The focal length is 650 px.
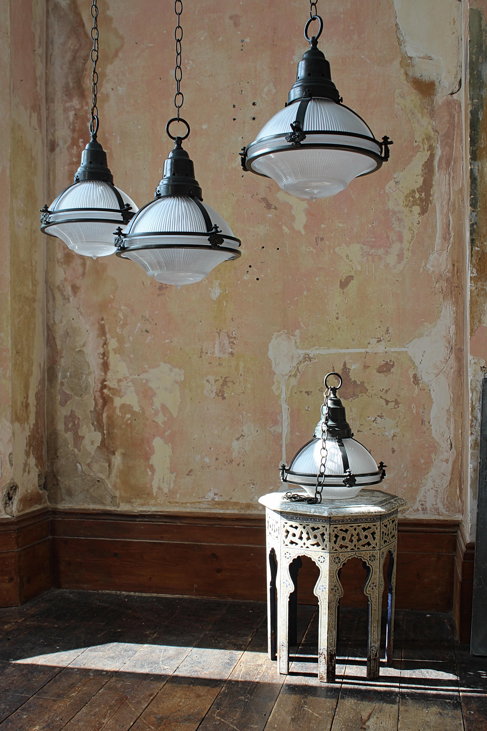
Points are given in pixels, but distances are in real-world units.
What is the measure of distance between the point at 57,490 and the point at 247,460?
1.20m

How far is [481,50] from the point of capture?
3.13 meters

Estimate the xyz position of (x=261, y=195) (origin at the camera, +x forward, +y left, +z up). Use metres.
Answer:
(3.74, -0.10, 0.97)

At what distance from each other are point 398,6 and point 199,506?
3.00m

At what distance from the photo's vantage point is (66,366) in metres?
3.98

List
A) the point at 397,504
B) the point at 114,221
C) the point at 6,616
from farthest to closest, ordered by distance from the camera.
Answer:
the point at 6,616, the point at 397,504, the point at 114,221

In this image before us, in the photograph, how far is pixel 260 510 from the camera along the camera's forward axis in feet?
12.3

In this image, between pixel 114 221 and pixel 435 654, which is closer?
pixel 114 221

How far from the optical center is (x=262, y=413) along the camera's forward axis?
12.3 feet

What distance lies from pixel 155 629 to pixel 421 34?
3.42 m

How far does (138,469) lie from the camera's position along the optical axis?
3.90 meters

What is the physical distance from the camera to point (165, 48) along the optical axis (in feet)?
12.5

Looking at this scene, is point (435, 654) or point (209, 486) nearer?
point (435, 654)

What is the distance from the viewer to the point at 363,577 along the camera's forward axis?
11.8 ft

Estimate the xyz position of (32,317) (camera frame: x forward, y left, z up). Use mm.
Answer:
(3873, 1252, 283)

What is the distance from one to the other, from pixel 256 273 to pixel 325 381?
1066mm

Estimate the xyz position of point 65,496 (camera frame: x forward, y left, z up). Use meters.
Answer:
(3.99, 1.09, -0.80)

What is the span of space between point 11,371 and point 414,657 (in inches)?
101

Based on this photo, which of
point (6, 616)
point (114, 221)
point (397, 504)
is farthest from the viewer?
point (6, 616)

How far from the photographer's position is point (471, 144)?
3.14 m

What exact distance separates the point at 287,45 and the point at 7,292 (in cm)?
210

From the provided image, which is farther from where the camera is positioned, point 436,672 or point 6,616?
point 6,616

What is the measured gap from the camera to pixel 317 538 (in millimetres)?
2678
